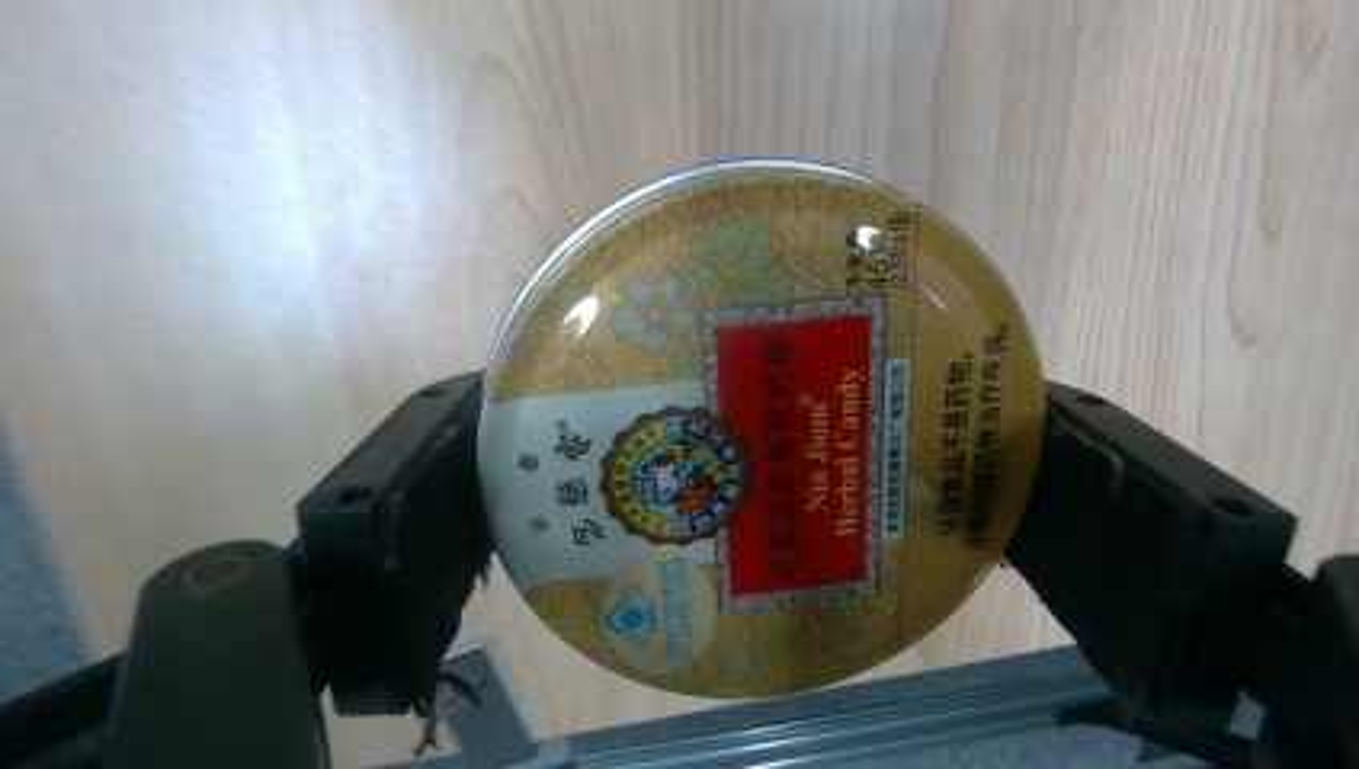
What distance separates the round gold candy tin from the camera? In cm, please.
8 cm
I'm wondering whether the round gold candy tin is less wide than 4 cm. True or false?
false
